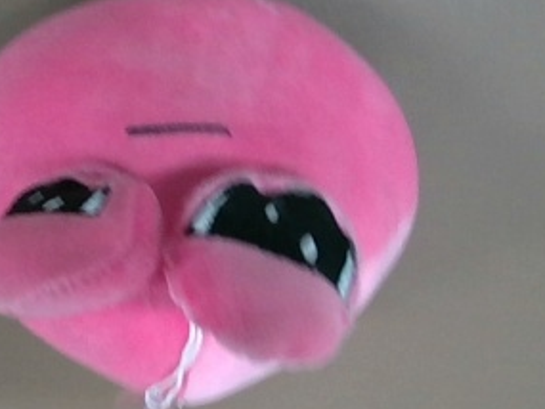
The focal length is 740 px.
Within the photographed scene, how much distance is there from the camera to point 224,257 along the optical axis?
21.0cm

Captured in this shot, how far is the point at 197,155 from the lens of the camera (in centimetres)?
24.9

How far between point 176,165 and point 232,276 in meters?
0.06

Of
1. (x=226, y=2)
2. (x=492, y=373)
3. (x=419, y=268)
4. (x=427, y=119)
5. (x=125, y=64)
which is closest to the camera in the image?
(x=125, y=64)

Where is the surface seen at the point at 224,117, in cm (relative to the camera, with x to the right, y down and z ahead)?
(-1.7, -3.1, 26.0)

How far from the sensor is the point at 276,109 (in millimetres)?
269

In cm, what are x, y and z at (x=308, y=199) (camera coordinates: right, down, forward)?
(1.0, -0.2, 23.2)

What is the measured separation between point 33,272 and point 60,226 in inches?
0.63

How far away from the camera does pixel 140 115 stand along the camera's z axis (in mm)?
256

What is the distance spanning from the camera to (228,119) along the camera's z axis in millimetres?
260

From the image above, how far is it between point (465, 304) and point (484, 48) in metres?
0.14

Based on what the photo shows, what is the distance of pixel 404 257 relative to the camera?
401 millimetres

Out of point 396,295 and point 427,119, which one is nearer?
point 427,119

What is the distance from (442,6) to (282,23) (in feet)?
0.33

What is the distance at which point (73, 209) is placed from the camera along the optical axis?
0.706 feet

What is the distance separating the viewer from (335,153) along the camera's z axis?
0.27m

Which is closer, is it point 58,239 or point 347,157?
point 58,239

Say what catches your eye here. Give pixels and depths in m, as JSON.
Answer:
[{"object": "toy", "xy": [174, 190], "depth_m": 0.239}]
